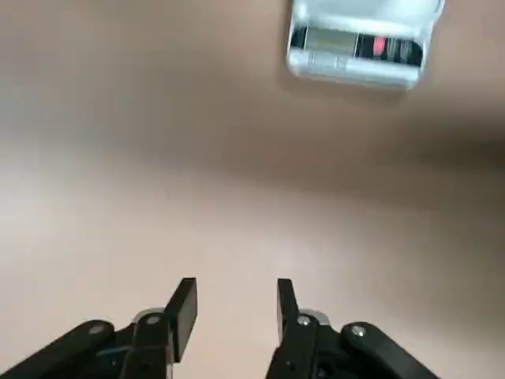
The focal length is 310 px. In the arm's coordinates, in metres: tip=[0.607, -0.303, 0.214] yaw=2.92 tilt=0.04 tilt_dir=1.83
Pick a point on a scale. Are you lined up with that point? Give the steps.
Scale: at (363, 46)
Where the gripper would land: (246, 208)
Offset right in the picture ≈ 0.125 m
Offset up in the picture ≈ 0.177 m
Picture right, in the arm's axes = (cos(yaw), sin(yaw)) = (cos(2.92), sin(2.92)) = (-0.976, 0.220)
Picture up, in the arm's axes = (-sin(yaw), cos(yaw)) = (-0.220, -0.976)
Move = offset right × picture right + offset up × picture up = 0.125 × (-0.976, 0.220) + 0.177 × (-0.220, -0.976) = (-0.161, -0.145) m
Goal = tip + move = (0.607, -0.303) + (-0.161, -0.145) = (0.446, -0.448) m
Length of the move = √((-0.161)² + (-0.145)²) = 0.217 m
Lined up (within 0.02 m)? 0.217 ≥ 0.02, so no
